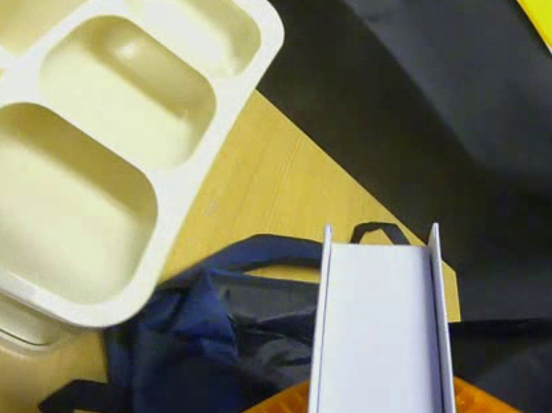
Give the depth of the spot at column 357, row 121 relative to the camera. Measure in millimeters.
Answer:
540 mm
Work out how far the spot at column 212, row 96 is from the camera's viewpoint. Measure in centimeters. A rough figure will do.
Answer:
23 cm
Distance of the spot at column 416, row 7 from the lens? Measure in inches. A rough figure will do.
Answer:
16 in
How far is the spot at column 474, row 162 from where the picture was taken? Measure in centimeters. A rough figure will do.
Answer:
52 cm
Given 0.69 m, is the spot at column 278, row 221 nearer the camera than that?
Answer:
Yes
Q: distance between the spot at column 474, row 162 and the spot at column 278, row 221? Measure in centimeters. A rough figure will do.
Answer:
28 cm
